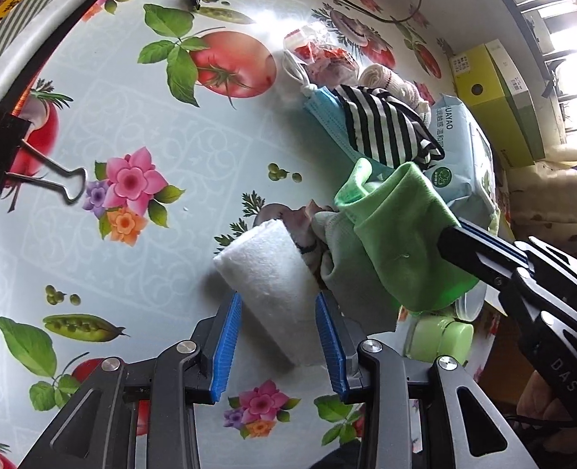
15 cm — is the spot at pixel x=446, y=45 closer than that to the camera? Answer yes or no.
no
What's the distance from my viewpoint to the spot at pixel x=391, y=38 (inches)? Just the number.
10.3
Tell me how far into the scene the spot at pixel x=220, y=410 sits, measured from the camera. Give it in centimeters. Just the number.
14.9
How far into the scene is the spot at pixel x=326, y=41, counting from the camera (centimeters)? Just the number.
17.3
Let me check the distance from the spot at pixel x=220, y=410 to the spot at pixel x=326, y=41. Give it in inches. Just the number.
11.9
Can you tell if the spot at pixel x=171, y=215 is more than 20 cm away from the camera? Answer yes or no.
no
